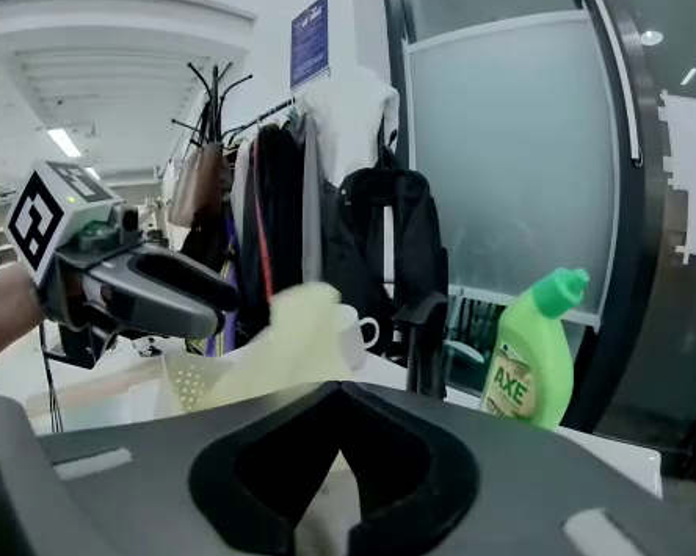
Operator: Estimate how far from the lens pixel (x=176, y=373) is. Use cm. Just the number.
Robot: 22.2
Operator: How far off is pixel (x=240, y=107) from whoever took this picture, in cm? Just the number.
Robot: 138.8
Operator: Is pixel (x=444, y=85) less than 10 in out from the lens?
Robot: no
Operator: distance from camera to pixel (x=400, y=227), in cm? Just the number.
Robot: 58.7
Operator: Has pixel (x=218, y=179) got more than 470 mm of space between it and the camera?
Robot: yes
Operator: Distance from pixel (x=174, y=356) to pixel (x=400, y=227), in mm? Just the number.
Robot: 534
